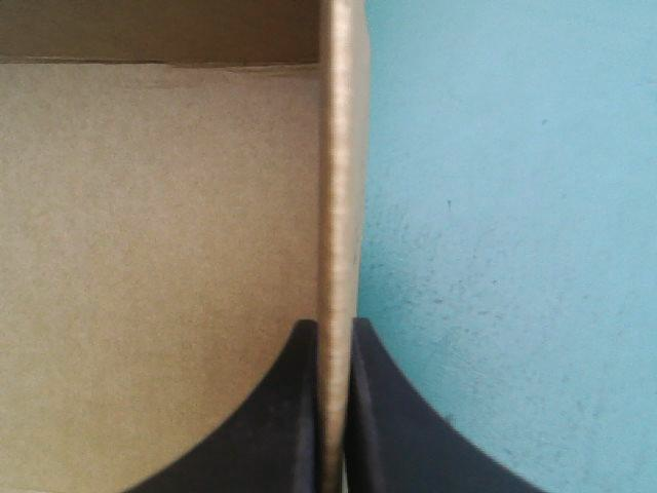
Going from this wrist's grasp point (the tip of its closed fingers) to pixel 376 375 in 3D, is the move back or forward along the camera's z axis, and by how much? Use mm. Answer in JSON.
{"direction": "back", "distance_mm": 30}

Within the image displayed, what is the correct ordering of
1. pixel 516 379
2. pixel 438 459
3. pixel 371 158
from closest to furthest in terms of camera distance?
pixel 438 459 < pixel 516 379 < pixel 371 158

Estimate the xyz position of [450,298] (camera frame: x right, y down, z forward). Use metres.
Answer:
(0.085, 0.052, 0.350)

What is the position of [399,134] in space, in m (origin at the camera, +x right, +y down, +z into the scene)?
(0.055, -0.067, 0.384)

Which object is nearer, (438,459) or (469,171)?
(438,459)

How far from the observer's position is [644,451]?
1.024 ft

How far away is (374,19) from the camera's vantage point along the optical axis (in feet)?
1.344

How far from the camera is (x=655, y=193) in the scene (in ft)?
1.137

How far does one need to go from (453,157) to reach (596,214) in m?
0.104

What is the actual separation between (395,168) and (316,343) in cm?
28.6

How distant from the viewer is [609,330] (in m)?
0.331

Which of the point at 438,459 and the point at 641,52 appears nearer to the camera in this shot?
the point at 438,459

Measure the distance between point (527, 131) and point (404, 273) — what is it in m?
0.136

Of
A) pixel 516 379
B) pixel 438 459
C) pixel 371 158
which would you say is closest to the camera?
pixel 438 459

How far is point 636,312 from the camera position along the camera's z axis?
0.331 m

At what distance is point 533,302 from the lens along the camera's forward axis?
13.45 inches

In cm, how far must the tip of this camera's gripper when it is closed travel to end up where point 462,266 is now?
25.0

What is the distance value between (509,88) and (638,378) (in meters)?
0.214

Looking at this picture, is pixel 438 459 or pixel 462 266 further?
pixel 462 266

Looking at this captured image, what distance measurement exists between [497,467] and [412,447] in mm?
11

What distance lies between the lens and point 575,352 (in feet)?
1.085

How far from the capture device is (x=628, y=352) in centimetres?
32.6

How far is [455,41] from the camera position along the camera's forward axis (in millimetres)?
395

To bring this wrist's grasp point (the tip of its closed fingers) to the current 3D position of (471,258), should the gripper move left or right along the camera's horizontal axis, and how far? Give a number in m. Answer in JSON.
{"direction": "right", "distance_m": 0.099}

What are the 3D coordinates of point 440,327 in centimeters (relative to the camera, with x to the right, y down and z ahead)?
(7.7, 7.1, 34.7)

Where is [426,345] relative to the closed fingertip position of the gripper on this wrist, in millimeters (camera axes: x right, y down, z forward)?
(66, 51, 223)

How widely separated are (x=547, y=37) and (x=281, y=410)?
388mm
